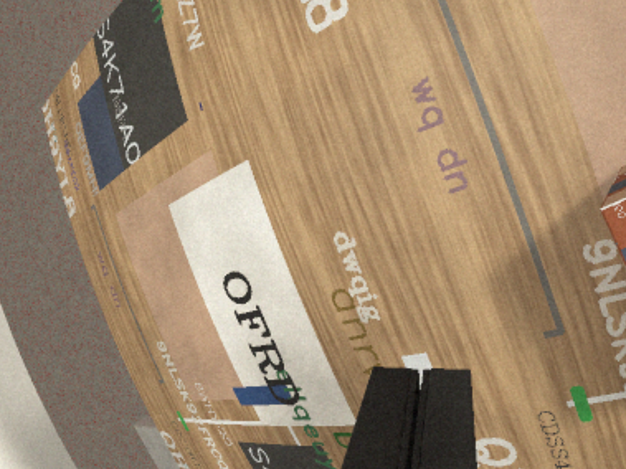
What's the straight distance from pixel x=388, y=124 over to pixel x=237, y=294 in meters? Digits only.

0.165

Depth to pixel x=142, y=42, please. Use meters. Digits only.

0.342

Determine the distance from pixel x=142, y=42 to pixel x=425, y=9. Use meters. Digits only.

0.226

